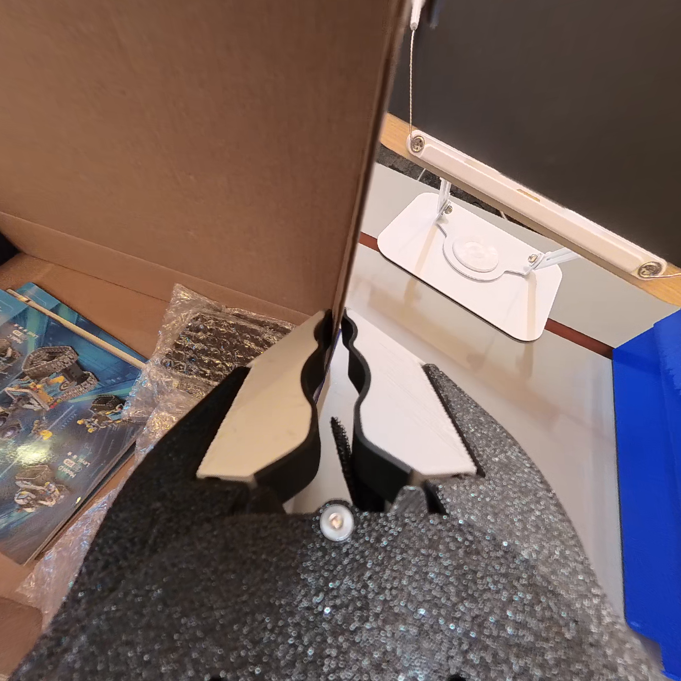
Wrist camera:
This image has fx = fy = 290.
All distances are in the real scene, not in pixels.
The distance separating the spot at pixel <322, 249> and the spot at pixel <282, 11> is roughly 0.086 metres.
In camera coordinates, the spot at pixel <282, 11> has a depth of 0.076 metres.
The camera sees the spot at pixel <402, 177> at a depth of 0.441 metres.
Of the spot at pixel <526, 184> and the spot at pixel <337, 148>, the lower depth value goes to the spot at pixel <337, 148>.
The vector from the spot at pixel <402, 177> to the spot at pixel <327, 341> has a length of 0.414 metres.
